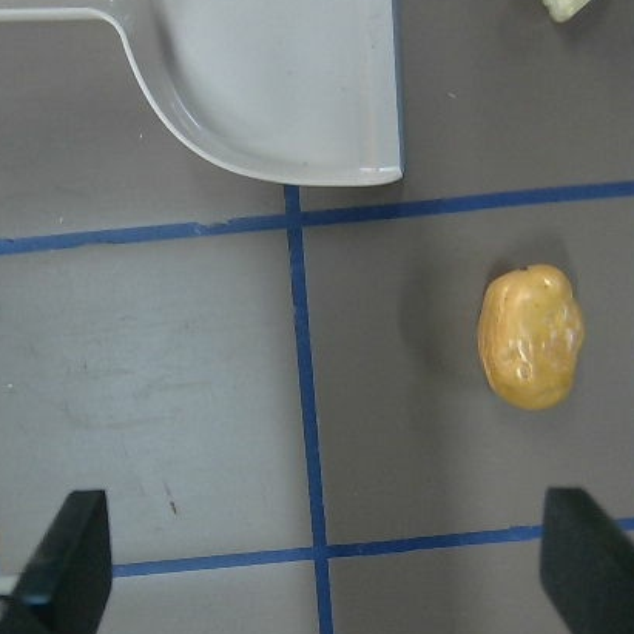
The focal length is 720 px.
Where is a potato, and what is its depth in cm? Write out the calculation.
Position in the image: (529, 327)
Endpoints: (531, 266), (531, 409)
Apparent size = 409 − 266 = 143 px
True size ≈ 9.0 cm
Depth = focal length × true size / apparent size = 720 × 9.0 / 143 = 45.3 cm
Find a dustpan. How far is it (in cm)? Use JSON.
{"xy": [263, 64], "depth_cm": 45.3}
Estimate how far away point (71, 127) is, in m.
0.462
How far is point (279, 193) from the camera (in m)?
0.471
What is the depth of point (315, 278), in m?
0.481
